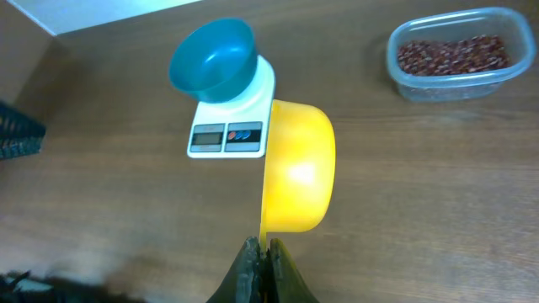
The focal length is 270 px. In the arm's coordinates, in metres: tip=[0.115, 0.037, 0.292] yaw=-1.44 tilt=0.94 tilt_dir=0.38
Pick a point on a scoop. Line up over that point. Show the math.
Scoop: at (296, 169)
Going straight down, the gripper lands at: (343, 279)
Error right in the image ≈ 0.012 m (measured in the arm's xy plane; from this camera angle, the point appears left of the landing spot)
Error up in the image ≈ 0.029 m
Image right, in the arm's axes = (cos(yaw), sin(yaw)) = (cos(-1.44), sin(-1.44)) = (0.130, -0.991)
Image up, in the arm's axes = (-sin(yaw), cos(yaw)) = (0.991, 0.130)
Move = error right × image right + error up × image up = 0.012 × (0.130, -0.991) + 0.029 × (0.991, 0.130) = (0.030, -0.008) m
Goal = tip + move = (0.115, 0.037) + (0.030, -0.008) = (0.145, 0.029) m
Length of the move = √(0.030² + (-0.008)²) = 0.031 m
Lined up before moving (within 0.02 m)? 0.031 ≥ 0.02, so no
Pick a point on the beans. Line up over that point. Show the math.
Beans: at (453, 54)
Going straight down, the gripper lands at: (343, 279)
Error right in the image ≈ 0.191 m
Error up in the image ≈ 0.292 m
Image right, in the arm's axes = (cos(yaw), sin(yaw)) = (cos(-1.44), sin(-1.44)) = (0.130, -0.991)
Image up, in the arm's axes = (-sin(yaw), cos(yaw)) = (0.991, 0.130)
Move = error right × image right + error up × image up = 0.191 × (0.130, -0.991) + 0.292 × (0.991, 0.130) = (0.314, -0.151) m
Goal = tip + move = (0.115, 0.037) + (0.314, -0.151) = (0.429, -0.114) m
Length of the move = √(0.314² + (-0.151)²) = 0.348 m
Lined up before moving (within 0.02 m)? 0.348 ≥ 0.02, so no
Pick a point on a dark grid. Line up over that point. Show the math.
Dark grid: at (14, 135)
Going straight down, the gripper lands at: (343, 279)
Error right in the image ≈ -0.291 m
Error up in the image ≈ 0.126 m
Image right, in the arm's axes = (cos(yaw), sin(yaw)) = (cos(-1.44), sin(-1.44)) = (0.130, -0.991)
Image up, in the arm's axes = (-sin(yaw), cos(yaw)) = (0.991, 0.130)
Move = error right × image right + error up × image up = -0.291 × (0.130, -0.991) + 0.126 × (0.991, 0.130) = (0.087, 0.305) m
Goal = tip + move = (0.115, 0.037) + (0.087, 0.305) = (0.202, 0.342) m
Length of the move = √(0.087² + 0.305²) = 0.317 m
Lined up before moving (within 0.02 m)? 0.317 ≥ 0.02, so no
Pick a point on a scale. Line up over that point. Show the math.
Scale: at (228, 132)
Going straight down, the gripper lands at: (343, 279)
Error right in the image ≈ -0.173 m
Error up in the image ≈ 0.241 m
Image right, in the arm's axes = (cos(yaw), sin(yaw)) = (cos(-1.44), sin(-1.44)) = (0.130, -0.991)
Image up, in the arm's axes = (-sin(yaw), cos(yaw)) = (0.991, 0.130)
Move = error right × image right + error up × image up = -0.173 × (0.130, -0.991) + 0.241 × (0.991, 0.130) = (0.216, 0.203) m
Goal = tip + move = (0.115, 0.037) + (0.216, 0.203) = (0.331, 0.240) m
Length of the move = √(0.216² + 0.203²) = 0.296 m
Lined up before moving (within 0.02 m)? 0.296 ≥ 0.02, so no
